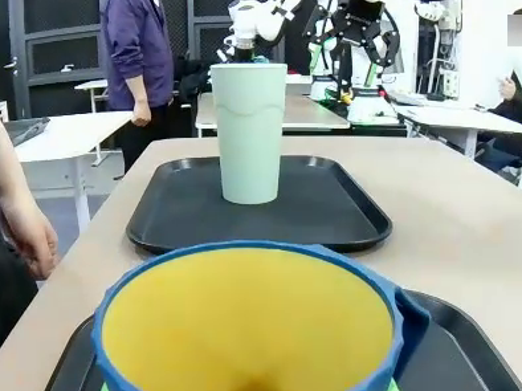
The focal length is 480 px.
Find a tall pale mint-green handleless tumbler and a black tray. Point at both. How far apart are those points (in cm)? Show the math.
Tall pale mint-green handleless tumbler: pixel (247, 88), depth ≈ 49.7 cm
Black tray: pixel (321, 207), depth ≈ 54.2 cm
Gap across the image ≈ 15.1 cm
Depth gap = 54.2 − 49.7 = 4.5 cm
Straight-line distance = √(gap across the image² + depth gap²) = √(15.1² + 4.5²) = 15.8 cm
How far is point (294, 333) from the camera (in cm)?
14.6
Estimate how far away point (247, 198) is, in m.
0.554
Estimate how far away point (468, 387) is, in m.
0.256
